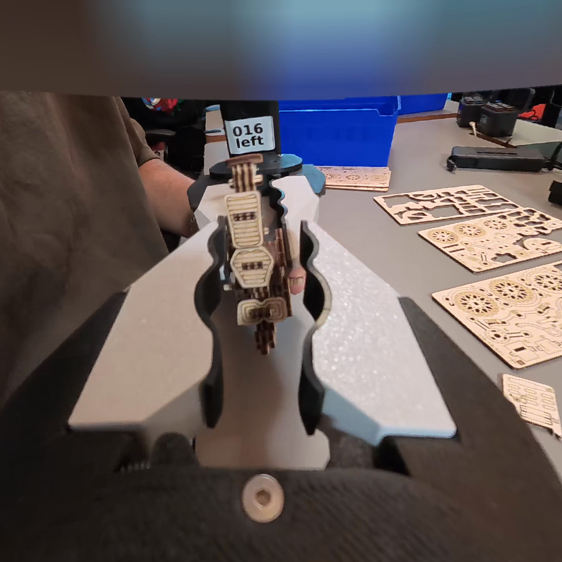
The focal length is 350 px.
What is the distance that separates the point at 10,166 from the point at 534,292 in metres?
0.41

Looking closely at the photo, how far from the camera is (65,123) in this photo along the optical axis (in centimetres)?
25.5

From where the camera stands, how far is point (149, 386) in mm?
70

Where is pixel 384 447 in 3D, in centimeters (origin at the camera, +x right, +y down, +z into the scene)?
(1.8, 2.9, 6.7)

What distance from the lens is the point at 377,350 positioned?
80 mm

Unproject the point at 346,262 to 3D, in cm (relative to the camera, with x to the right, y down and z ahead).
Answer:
(2.0, -0.6, 10.8)

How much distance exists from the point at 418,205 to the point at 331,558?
493 millimetres

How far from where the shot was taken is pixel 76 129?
26.5 cm

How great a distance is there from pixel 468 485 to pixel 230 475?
0.04 m

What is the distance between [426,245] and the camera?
40.6 centimetres

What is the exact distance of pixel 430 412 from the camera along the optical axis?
0.07m

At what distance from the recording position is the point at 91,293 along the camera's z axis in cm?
25.2

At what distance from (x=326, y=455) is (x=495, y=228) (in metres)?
0.35

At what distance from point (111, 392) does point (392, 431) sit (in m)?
0.05

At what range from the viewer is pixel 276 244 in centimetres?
16.3

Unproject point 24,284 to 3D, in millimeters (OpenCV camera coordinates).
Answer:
(-144, 1, 193)

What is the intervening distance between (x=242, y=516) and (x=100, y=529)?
1.9cm

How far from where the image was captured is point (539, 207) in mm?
470
